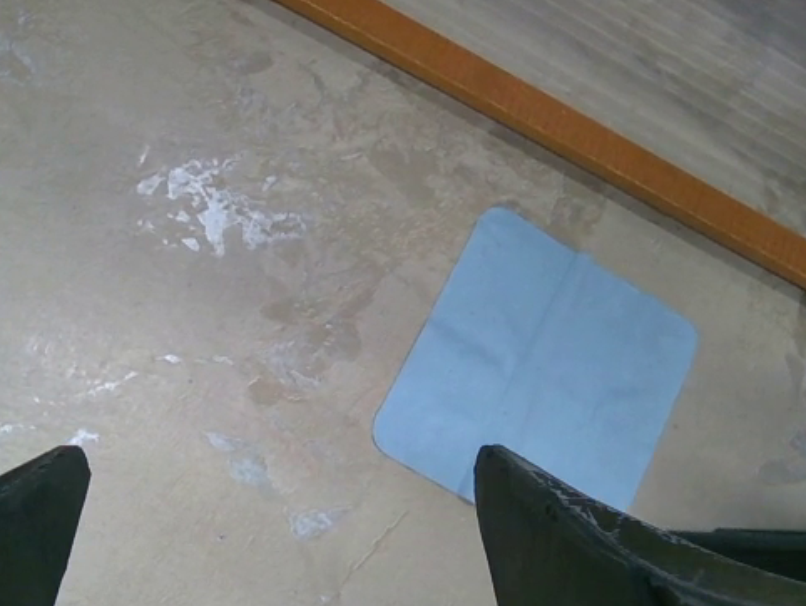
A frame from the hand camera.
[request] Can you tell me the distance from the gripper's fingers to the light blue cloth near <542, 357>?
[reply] Something like 0.210 metres.
